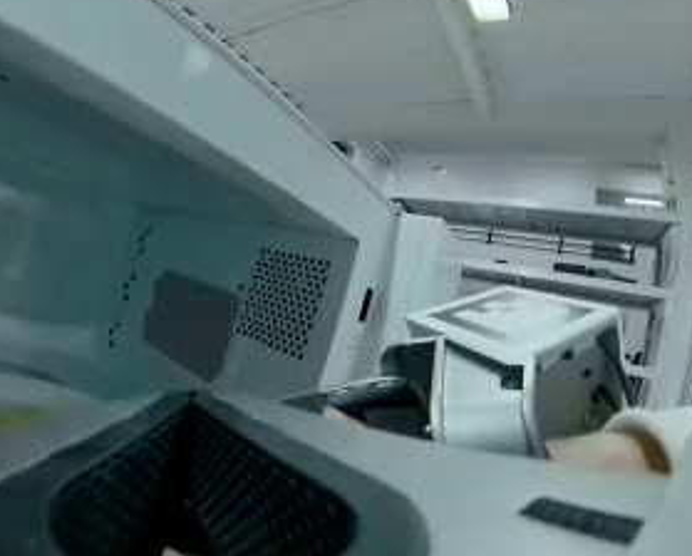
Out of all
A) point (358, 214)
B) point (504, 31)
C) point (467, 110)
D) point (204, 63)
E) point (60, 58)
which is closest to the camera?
point (60, 58)

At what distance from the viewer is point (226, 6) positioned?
219.6 centimetres

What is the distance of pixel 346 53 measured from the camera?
2.662 m

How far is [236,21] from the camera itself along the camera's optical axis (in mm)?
2351

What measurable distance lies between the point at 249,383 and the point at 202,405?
6.86 inches

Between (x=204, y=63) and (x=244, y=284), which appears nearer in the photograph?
(x=204, y=63)

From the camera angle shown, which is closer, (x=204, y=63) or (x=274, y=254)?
(x=204, y=63)

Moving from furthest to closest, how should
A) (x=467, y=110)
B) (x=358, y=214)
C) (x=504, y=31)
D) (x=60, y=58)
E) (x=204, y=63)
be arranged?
(x=467, y=110)
(x=504, y=31)
(x=358, y=214)
(x=204, y=63)
(x=60, y=58)

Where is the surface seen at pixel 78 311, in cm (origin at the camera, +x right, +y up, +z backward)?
(-26.2, -4.3, -31.3)

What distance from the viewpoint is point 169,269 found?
31.2 centimetres

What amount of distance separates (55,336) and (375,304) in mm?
301

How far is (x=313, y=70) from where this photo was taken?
2.935 meters

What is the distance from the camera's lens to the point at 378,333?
27.0cm

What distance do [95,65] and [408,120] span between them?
3785 millimetres

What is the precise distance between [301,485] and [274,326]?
18.9 cm

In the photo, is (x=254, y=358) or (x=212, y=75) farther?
(x=254, y=358)

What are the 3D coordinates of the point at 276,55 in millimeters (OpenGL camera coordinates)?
(-460, 1821, -2761)

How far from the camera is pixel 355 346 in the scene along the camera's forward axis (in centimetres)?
26.9

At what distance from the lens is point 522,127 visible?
3.232 meters

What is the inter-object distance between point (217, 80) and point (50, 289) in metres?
0.298

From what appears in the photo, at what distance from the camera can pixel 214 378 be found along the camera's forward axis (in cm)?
27.5

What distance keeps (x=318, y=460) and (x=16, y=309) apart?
0.338m

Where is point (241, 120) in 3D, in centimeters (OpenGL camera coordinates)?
(-3.7, 6.1, -13.2)
